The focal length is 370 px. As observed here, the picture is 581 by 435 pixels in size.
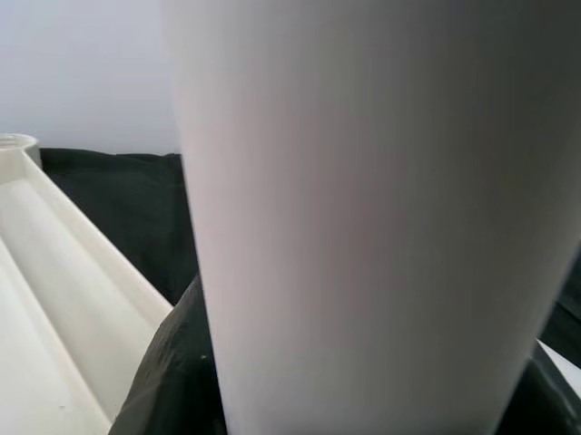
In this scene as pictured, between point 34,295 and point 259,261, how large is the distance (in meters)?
0.286

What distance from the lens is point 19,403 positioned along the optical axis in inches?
7.75

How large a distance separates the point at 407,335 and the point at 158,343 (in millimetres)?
42

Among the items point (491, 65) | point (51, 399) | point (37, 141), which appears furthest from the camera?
point (37, 141)

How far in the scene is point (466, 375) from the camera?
5.9 centimetres

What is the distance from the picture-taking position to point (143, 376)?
0.061 m

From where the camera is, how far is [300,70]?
4.5 cm

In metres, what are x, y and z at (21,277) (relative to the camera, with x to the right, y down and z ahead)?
(-0.210, 0.051, 0.286)

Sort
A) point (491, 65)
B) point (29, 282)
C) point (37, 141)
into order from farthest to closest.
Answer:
point (37, 141) → point (29, 282) → point (491, 65)

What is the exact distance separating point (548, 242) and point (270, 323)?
42mm

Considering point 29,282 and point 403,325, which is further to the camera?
point 29,282

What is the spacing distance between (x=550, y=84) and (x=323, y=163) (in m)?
0.028

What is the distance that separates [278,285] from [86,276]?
271 mm

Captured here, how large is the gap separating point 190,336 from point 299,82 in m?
0.047

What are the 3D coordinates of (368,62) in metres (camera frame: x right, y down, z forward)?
(0.009, -0.018, 0.043)

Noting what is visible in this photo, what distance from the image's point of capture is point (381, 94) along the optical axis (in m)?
0.043

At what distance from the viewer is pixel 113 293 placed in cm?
26.0

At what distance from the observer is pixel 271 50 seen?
45 mm

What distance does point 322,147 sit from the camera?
4.7 centimetres

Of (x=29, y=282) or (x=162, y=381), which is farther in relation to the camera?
(x=29, y=282)

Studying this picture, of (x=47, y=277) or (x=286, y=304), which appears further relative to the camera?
(x=47, y=277)

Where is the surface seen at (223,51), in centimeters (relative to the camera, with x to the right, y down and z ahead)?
(-0.9, -2.2, 4.9)

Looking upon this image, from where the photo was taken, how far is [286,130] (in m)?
0.048
